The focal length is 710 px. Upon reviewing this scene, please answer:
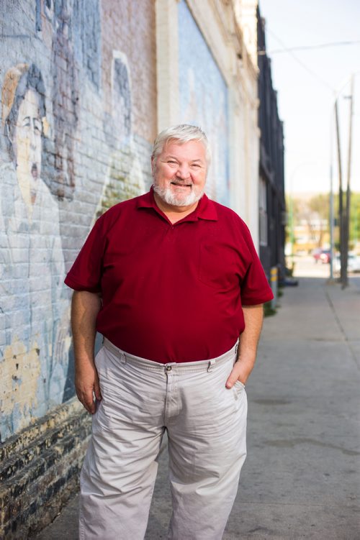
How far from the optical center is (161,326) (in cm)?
299

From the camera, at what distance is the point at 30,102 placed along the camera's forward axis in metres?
4.23

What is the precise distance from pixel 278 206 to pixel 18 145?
30248mm

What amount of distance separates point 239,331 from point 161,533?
5.04ft

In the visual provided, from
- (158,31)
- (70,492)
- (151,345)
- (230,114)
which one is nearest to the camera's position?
(151,345)

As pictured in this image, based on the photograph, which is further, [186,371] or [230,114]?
[230,114]

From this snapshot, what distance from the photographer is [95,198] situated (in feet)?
18.3

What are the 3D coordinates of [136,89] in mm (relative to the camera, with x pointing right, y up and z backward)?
(-422, 1752, -6926)

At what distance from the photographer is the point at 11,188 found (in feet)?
13.0

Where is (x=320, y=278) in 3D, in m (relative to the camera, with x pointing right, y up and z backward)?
(6.96, -0.43, -35.50)

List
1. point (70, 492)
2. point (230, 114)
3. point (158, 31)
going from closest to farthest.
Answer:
point (70, 492) < point (158, 31) < point (230, 114)

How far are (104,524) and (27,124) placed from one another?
2315 mm

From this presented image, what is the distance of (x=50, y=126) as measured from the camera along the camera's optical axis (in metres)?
4.57

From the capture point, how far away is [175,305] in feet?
9.84

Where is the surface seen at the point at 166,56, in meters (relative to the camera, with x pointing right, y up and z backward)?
(-0.15, 2.35, -7.86)

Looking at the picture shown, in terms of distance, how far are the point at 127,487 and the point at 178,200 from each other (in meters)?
1.27

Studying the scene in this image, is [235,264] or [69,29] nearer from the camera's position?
[235,264]

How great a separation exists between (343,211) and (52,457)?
27.7 meters

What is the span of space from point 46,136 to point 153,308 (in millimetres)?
1953

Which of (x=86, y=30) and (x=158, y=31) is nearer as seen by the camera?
(x=86, y=30)

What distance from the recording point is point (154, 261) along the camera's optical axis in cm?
301

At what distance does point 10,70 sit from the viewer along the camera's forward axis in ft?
13.0

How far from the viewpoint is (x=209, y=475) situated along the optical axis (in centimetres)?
318
